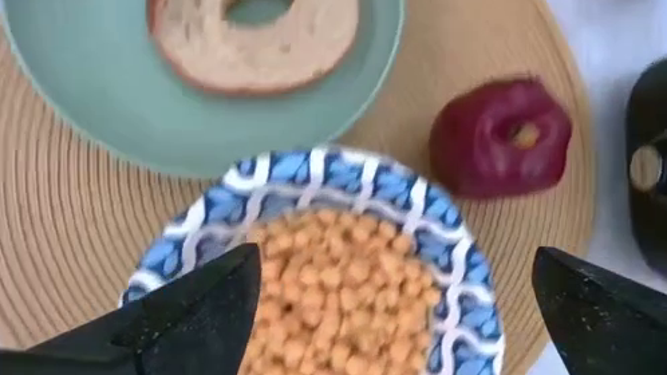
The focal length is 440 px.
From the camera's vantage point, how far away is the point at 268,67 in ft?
0.760

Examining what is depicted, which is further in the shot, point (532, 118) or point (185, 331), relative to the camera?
point (532, 118)

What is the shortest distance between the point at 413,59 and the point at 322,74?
68 millimetres

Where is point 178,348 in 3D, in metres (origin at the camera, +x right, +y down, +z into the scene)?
(-0.024, 0.025, 0.069)

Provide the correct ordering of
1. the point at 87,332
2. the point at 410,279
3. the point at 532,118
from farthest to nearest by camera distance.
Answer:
the point at 410,279
the point at 532,118
the point at 87,332

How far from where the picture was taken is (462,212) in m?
0.269

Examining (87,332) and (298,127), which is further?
(298,127)

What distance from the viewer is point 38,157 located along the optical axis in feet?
0.812

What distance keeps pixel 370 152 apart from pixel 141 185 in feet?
0.436

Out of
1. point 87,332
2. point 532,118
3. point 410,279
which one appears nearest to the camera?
point 87,332

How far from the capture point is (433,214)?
8.68 inches

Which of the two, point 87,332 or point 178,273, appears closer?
point 87,332

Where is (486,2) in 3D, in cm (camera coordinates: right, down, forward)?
(10.1, -12.2, 27.9)

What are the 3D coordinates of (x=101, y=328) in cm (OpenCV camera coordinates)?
(-3.4, 2.1, 6.5)

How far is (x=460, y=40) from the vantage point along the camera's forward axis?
10.84 inches

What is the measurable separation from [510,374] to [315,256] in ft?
0.495

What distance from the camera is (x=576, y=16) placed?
0.288 m

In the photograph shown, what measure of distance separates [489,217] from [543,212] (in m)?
0.037

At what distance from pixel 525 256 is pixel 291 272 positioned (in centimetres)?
15.2

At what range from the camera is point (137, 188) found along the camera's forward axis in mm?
249

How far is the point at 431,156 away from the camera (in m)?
0.240

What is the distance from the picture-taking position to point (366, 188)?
225mm

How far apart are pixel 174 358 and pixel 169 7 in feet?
0.674
